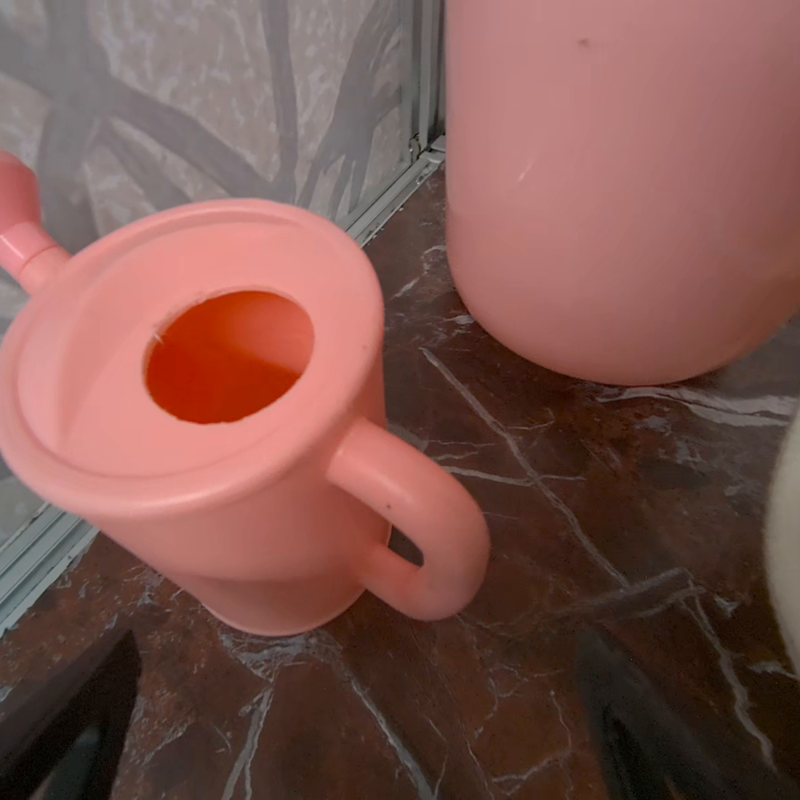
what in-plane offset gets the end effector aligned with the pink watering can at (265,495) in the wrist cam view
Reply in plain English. 0.018 m to the left and 0.030 m up, roughly.
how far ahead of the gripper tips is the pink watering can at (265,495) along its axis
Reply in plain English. About 0.011 m along the axis.
